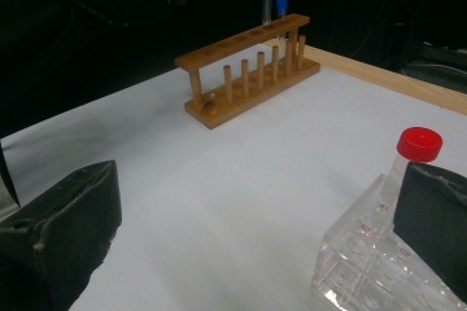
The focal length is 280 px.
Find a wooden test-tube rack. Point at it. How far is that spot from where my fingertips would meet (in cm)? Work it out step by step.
Where the fingertips would meet: at (250, 171), depth ≈ 11.2 cm
Wooden test-tube rack: at (213, 106), depth ≈ 41.0 cm
Ahead = object depth - fingertip depth = 41.0 - 11.2 = 29.8 cm
Right of the fingertips ≈ -3.0 cm
Down from the fingertips ≈ -7.7 cm
Distance = √(ahead² + right² + down²) = √(29.8² + (-3.0)² + (-7.7)²) = 30.9 cm
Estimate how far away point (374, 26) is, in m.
1.39
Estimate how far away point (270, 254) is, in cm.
25.0
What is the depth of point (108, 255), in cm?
26.2
